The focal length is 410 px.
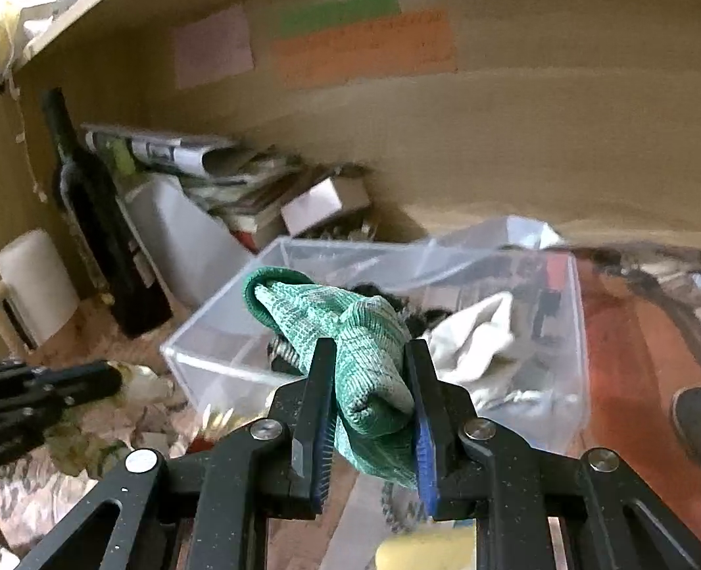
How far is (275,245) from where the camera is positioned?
36.0cm

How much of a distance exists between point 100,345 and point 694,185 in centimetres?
67.9

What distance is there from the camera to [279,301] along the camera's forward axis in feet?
0.47

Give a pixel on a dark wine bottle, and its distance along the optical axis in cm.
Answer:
[98, 219], 36.8 cm

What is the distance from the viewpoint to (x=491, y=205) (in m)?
0.41

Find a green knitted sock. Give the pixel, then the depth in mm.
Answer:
[351,344], 110 mm

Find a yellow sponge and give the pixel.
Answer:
(427,565)

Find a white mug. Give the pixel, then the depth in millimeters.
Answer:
(32, 289), 360 millimeters

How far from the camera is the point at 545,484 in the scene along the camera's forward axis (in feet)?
0.22

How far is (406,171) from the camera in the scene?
42.8 centimetres

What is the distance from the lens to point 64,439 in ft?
0.60

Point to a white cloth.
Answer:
(477, 337)

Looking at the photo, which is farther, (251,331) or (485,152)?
(485,152)

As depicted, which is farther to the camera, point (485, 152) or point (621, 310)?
point (485, 152)

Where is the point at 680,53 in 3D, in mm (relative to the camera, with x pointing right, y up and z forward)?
(294, 200, 226)

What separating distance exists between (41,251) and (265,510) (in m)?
0.46

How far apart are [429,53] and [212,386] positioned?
0.35m

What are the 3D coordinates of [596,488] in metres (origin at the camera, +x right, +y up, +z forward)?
(0.044, -0.038, 0.057)

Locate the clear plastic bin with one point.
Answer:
(568, 344)

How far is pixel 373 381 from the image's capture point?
9.5 cm

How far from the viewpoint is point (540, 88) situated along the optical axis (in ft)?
1.03

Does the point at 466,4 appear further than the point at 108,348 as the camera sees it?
No

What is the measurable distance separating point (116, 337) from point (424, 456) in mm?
468
